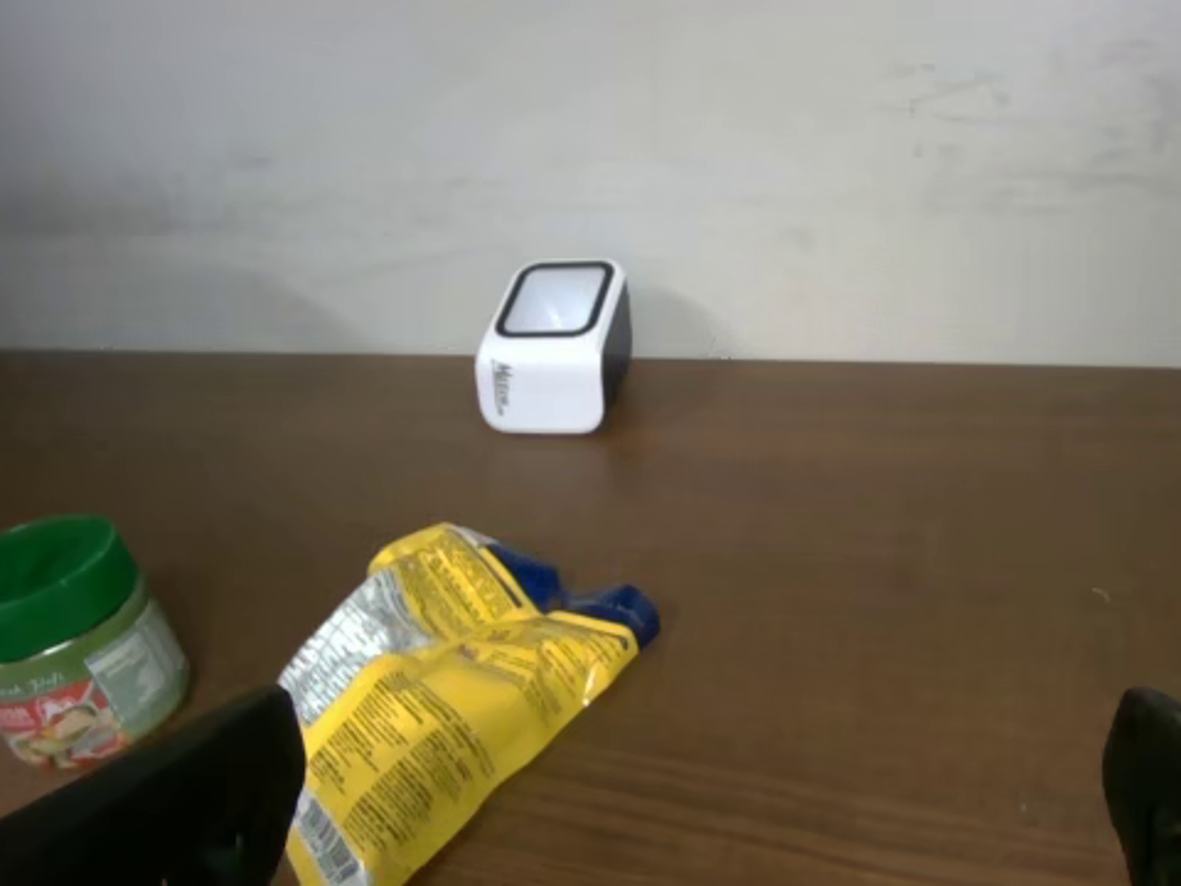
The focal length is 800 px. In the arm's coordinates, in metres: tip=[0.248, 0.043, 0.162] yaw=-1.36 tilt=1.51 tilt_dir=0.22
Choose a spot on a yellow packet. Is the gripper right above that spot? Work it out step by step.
Yellow packet: pixel (483, 668)
Going straight down, the gripper lands: below the image
Error right in the image ≈ -0.099 m
Error up in the image ≈ 0.174 m
Image right, in the arm's axes = (cos(yaw), sin(yaw)) = (cos(-1.36), sin(-1.36)) = (0.209, -0.978)
Image up, in the arm's axes = (-sin(yaw), cos(yaw)) = (0.978, 0.209)
Move = error right * image right + error up * image up = -0.099 * (0.209, -0.978) + 0.174 * (0.978, 0.209) = (0.149, 0.133) m
Target = tip + move = (0.248, 0.043) + (0.149, 0.133) = (0.397, 0.176) m
Distance to move = sqrt(0.149^2 + 0.133^2) = 0.200 m
Lined up (within 0.02 m)? 0.200 >= 0.02, so no
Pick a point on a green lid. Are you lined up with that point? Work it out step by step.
Green lid: pixel (28, 589)
Going straight down, the gripper lands: below the image
Error right in the image ≈ -0.266 m
Error up in the image ≈ 0.172 m
Image right, in the arm's axes = (cos(yaw), sin(yaw)) = (cos(-1.36), sin(-1.36)) = (0.209, -0.978)
Image up, in the arm's axes = (-sin(yaw), cos(yaw)) = (0.978, 0.209)
Move = error right * image right + error up * image up = -0.266 * (0.209, -0.978) + 0.172 * (0.978, 0.209) = (0.113, 0.296) m
Target = tip + move = (0.248, 0.043) + (0.113, 0.296) = (0.361, 0.339) m
Distance to move = sqrt(0.113^2 + 0.296^2) = 0.317 m
Lined up (within 0.02 m)? 0.317 >= 0.02, so no
